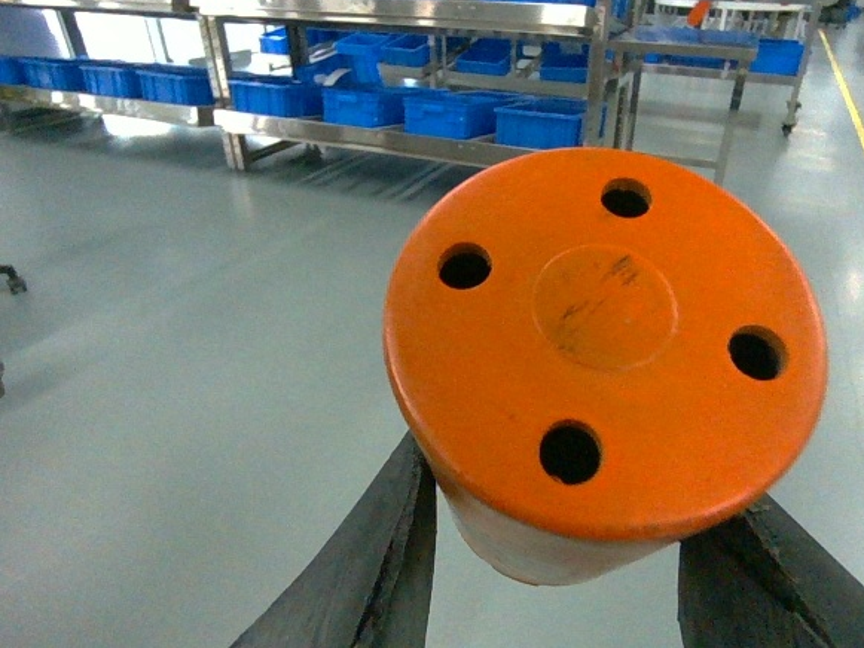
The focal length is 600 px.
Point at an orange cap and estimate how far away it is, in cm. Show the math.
Pixel: (601, 357)
Endpoints: (385, 344), (824, 344)
Size in the image = 824 − 385 = 439 px
Physical size ≈ 4.8 cm
Depth = focal length × physical size ÷ size in the image = 600 × 4.8 ÷ 439 = 6.6 cm
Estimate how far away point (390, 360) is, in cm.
6.7
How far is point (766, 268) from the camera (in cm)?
6.7
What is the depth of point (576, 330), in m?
0.062
